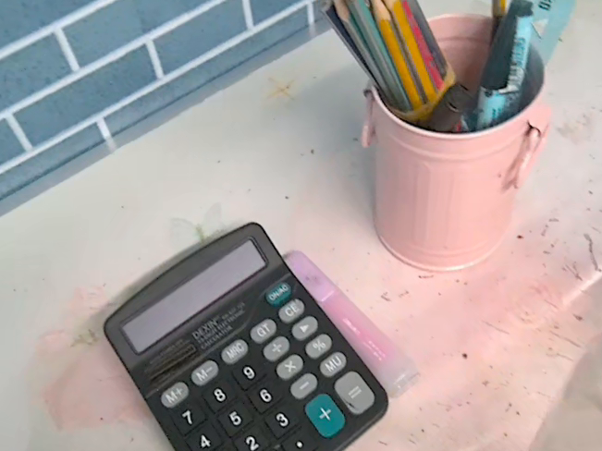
Query: between point (330, 365) and point (561, 178) which is further from camera
Tell me briefly.
Result: Point (561, 178), I'd say.
Query: Looking at this photo, what's the depth of point (161, 67)? Measure in cm. Answer in a sentence.
Result: It's roughly 53.5 centimeters from the lens.
Query: Tell me the distance from the viewpoint to point (217, 403). Measure in cm. Tell me briefly.
Result: Close to 35.3 centimeters.
Query: Okay, point (497, 182) versus point (116, 121): which one's closer to the camera? Tell me briefly.
Result: Going with point (497, 182).
Query: What depth would a depth sensor at the camera report for point (597, 251)? Measure in cm. Answer in a sentence.
Result: It's roughly 41.0 centimeters from the lens.
Query: Judging from the image, how far is point (330, 365) from point (217, 403)? Measure in cm. Tell me briefly.
Result: About 7.0 centimeters, straight-line.
